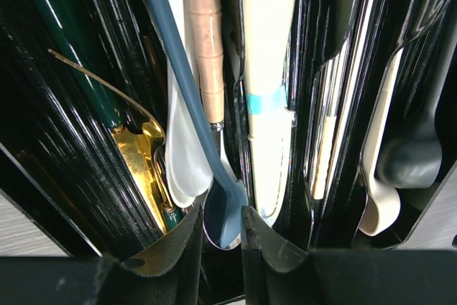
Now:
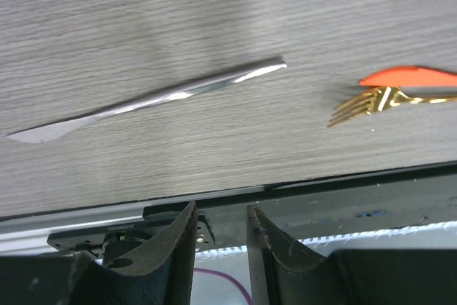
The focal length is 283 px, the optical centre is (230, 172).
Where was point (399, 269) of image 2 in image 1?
on the gripper
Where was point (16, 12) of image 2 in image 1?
out of view
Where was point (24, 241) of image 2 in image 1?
out of view
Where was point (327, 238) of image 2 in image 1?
out of view
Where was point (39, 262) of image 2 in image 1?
on the gripper
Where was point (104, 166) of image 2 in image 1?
out of view
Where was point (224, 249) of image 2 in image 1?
out of view
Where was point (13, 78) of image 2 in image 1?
out of view
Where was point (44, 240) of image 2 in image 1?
out of view
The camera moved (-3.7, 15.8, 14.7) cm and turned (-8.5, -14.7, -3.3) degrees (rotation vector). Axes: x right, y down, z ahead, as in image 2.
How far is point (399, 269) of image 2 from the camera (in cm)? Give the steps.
Same point in image 1: it moves with the camera, so can't triangulate
Estimated depth ≈ 3.4 cm
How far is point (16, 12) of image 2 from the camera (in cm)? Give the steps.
Same point in image 1: out of view, so can't triangulate
Estimated depth ≈ 14.9 cm
